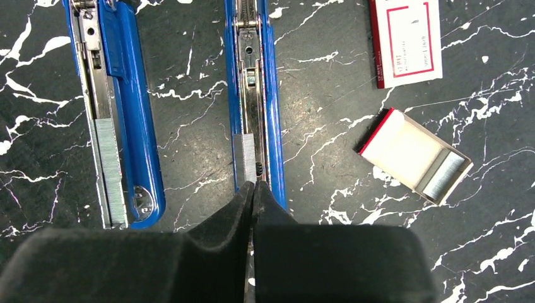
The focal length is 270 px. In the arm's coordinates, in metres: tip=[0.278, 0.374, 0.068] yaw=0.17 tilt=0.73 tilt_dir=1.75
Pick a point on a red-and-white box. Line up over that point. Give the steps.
Red-and-white box: at (405, 19)
Spot straight below the gripper: (256, 168)
Gap right in the picture ≈ 0.095 m
Gap up in the picture ≈ 0.098 m
Picture right, in the arm's axes = (cos(yaw), sin(yaw)) = (cos(0.17), sin(0.17)) = (0.986, 0.169)
Picture up, in the arm's axes = (-sin(yaw), cos(yaw)) = (-0.169, 0.986)
Move = gap right · picture right + gap up · picture up = 0.095 · (0.986, 0.169) + 0.098 · (-0.169, 0.986) = (0.077, 0.113) m
New position = tip + move = (0.278, 0.374) + (0.077, 0.113) = (0.355, 0.487) m
Length of the move = √(0.077² + 0.113²) = 0.137 m
Lined up before moving (within 0.02 m)? 0.137 ≥ 0.02, so no
